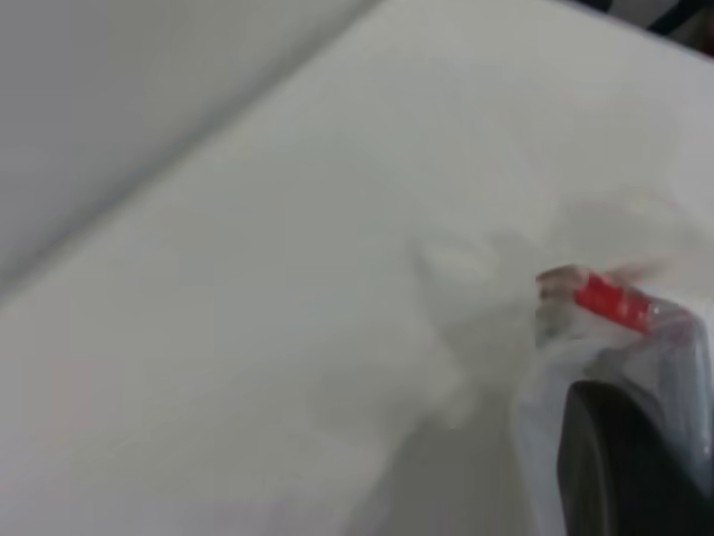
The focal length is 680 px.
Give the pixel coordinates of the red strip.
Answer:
(609, 299)

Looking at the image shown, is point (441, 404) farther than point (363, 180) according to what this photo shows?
No

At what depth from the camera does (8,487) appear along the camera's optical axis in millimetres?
279

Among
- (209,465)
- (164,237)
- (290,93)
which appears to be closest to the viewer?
(209,465)

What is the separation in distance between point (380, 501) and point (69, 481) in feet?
0.435

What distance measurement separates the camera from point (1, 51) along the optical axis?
331mm

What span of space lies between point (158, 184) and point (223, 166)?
42 mm

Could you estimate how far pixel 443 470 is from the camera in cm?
32.6

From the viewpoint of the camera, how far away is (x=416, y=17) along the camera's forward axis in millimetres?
620

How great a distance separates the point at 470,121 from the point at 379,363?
0.803 feet

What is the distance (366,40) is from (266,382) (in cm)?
34.9

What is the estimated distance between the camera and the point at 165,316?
13.80 inches

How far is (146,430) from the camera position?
0.309 metres

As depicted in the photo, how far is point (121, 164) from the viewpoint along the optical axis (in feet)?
1.433

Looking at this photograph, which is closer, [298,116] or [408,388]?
[408,388]

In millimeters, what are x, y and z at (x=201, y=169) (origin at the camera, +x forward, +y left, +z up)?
(432, 103, 68)

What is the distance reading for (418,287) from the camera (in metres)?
0.399

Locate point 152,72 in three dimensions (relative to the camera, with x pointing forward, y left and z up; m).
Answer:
(0.425, 0.131, 0.126)
